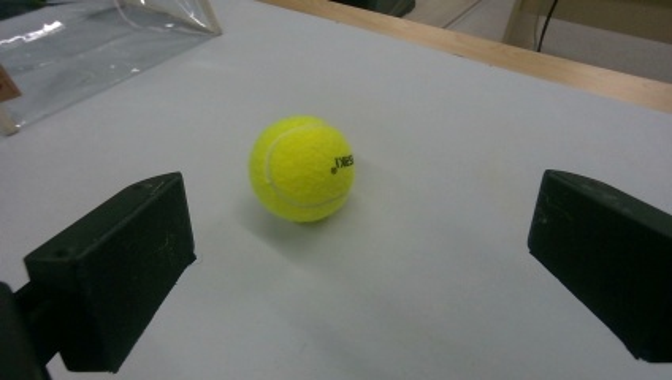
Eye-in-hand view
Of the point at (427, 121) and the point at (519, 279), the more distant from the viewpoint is the point at (427, 121).
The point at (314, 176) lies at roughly 7.5 inches from the camera.
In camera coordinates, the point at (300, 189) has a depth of 7.6 inches.
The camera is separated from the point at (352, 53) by 15.3 inches.
